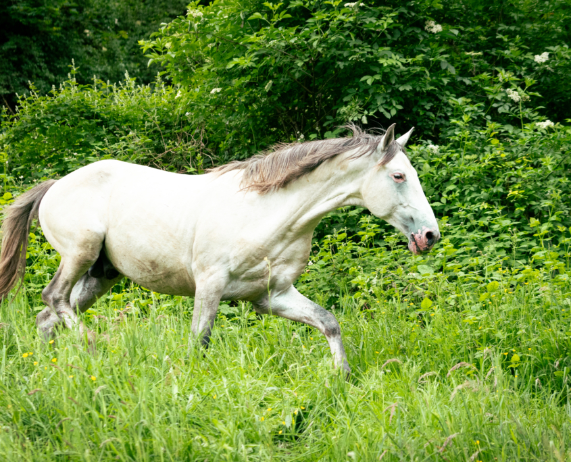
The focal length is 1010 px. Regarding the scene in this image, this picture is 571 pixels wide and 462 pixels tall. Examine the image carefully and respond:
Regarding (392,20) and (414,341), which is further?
(392,20)

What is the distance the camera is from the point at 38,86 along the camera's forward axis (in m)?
28.5

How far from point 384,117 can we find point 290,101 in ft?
4.25

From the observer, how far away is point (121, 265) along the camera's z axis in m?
7.70

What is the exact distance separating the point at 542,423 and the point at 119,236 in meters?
3.57

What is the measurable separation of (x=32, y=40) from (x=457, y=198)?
21529 mm

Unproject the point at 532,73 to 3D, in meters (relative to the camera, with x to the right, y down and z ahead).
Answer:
(3.39, -2.17, 13.82)

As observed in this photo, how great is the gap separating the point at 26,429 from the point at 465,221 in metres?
7.58

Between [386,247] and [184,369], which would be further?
[386,247]

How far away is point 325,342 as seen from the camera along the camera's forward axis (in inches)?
310

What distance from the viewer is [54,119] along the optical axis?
14.6 metres

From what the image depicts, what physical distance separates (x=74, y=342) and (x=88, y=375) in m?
1.14

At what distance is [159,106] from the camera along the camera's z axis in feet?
51.6

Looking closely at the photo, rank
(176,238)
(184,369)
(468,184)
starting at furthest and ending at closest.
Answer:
1. (468,184)
2. (176,238)
3. (184,369)

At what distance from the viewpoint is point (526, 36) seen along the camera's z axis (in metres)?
14.0

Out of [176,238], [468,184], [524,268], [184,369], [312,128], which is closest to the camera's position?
[184,369]

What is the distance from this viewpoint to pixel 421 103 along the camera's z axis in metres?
12.7

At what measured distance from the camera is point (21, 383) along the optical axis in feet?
18.1

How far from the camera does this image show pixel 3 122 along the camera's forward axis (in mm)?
14820

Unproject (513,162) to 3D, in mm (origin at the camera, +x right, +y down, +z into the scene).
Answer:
(2590, -778, 11406)

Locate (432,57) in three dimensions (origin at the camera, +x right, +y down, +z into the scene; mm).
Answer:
(1849, -2184, 12625)

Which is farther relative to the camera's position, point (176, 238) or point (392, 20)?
point (392, 20)

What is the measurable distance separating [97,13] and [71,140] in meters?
20.8
